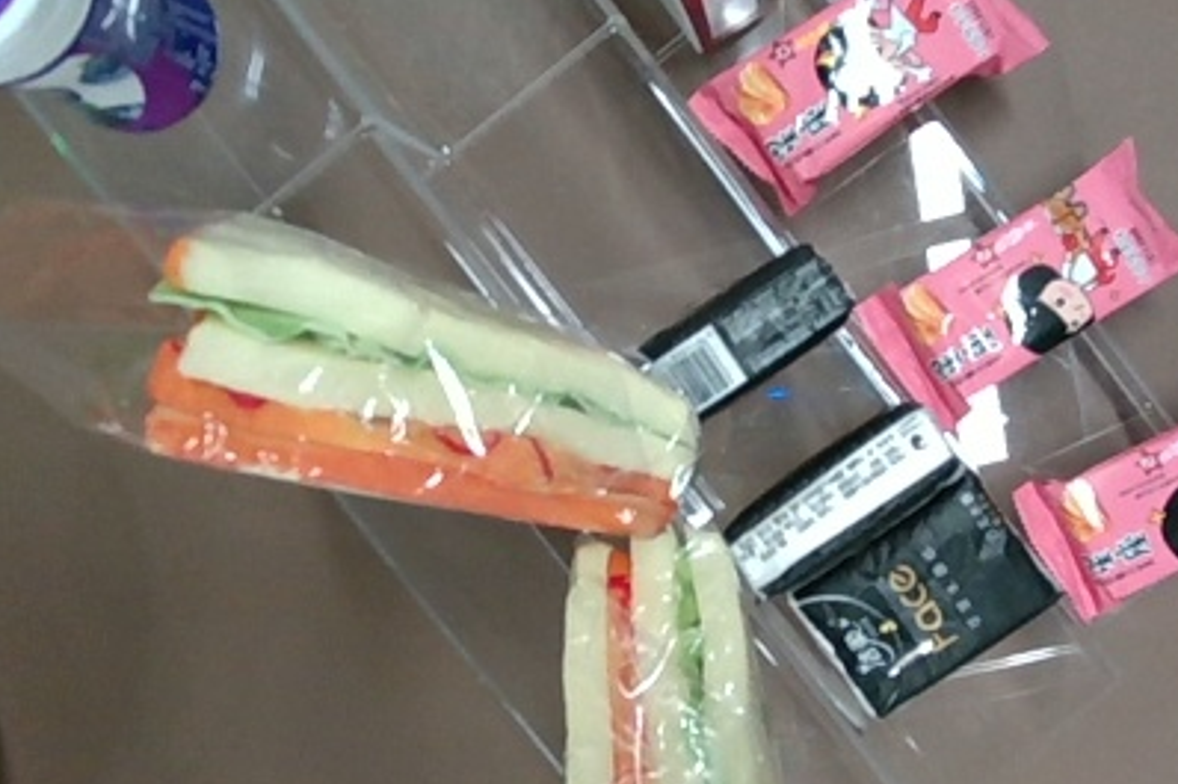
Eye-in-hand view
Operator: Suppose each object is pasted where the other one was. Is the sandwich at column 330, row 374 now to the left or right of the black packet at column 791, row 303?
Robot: right
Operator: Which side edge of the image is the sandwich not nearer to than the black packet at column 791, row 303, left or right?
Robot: right
